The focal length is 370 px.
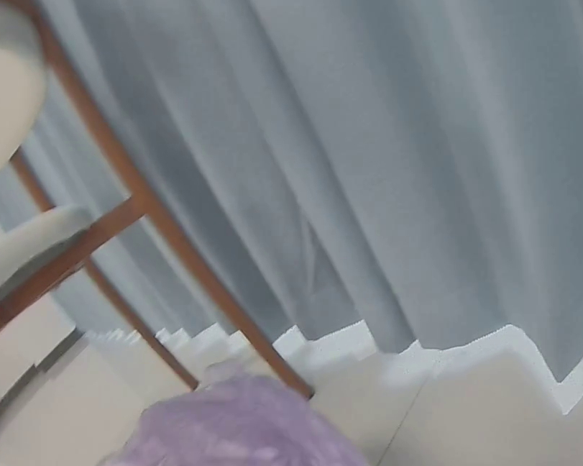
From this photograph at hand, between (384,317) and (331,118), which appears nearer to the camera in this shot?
(331,118)

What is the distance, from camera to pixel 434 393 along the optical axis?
43.7 cm

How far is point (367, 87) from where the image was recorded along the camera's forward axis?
379 millimetres

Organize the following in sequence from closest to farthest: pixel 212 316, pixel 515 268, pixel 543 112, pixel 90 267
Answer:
pixel 543 112 < pixel 515 268 < pixel 90 267 < pixel 212 316

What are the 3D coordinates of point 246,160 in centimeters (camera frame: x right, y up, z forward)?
(-6.6, 10.5, 57.6)

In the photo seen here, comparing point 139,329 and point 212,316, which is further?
point 212,316

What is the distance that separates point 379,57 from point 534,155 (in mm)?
188

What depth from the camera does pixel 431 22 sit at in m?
0.34

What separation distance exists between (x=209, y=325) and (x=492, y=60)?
0.97 m

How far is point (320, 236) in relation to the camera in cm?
48.2

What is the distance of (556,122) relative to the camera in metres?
0.27

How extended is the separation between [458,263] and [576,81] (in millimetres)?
239

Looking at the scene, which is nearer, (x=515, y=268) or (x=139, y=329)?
(x=515, y=268)

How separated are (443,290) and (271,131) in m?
0.28

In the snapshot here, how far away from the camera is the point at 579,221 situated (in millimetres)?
286

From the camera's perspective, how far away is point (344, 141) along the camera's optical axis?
1.343ft

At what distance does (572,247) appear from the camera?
0.28 m

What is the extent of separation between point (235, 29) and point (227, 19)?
0.01 meters

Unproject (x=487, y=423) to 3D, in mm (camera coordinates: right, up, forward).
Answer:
(216, -212, 343)

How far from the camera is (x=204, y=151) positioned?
1.911 ft

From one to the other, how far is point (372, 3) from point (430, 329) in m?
0.39

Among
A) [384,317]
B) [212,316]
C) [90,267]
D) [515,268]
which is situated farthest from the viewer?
[212,316]

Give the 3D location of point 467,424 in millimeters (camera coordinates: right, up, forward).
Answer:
(198, -219, 358)
